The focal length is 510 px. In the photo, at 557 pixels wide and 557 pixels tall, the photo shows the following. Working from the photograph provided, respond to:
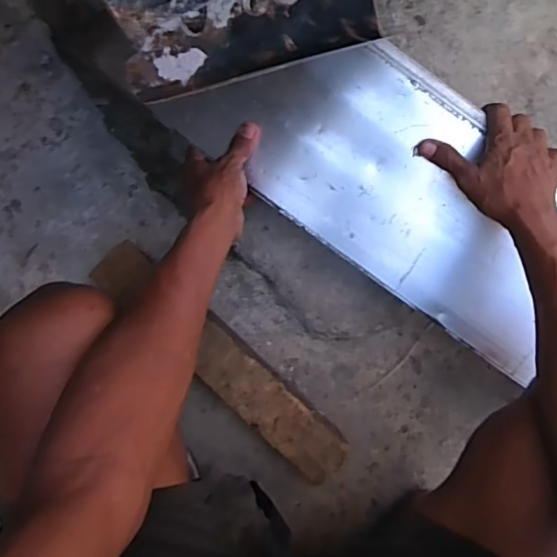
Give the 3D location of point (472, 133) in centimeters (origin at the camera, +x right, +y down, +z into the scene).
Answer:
(21.0, -15.6, 52.4)

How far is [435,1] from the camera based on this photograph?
2.092ft

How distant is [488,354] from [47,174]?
613mm

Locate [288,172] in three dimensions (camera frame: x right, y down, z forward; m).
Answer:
(0.012, -0.122, 0.571)

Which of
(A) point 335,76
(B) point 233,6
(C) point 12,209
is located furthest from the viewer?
(C) point 12,209

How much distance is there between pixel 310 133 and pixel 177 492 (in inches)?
15.02

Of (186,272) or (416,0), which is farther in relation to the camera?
(416,0)

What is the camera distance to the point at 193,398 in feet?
2.373

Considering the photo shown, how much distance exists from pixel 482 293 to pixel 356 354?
0.201m

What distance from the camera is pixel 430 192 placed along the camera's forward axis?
1.806 feet

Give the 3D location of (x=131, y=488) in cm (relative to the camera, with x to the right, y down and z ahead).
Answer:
(-9.5, 13.5, 35.6)

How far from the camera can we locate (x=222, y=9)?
0.224m

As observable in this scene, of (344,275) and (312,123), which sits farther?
(344,275)

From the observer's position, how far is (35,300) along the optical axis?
1.444ft

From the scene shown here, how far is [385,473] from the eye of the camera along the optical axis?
724mm

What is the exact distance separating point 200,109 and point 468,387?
516 millimetres

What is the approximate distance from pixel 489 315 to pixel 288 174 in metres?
0.283

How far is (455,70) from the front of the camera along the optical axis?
647 millimetres

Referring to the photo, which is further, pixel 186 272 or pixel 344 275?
pixel 344 275

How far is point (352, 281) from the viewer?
664 millimetres

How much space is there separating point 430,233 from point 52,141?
517 millimetres

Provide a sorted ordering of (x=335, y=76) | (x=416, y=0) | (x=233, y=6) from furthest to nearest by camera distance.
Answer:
1. (x=416, y=0)
2. (x=335, y=76)
3. (x=233, y=6)

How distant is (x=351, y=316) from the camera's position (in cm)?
67.1
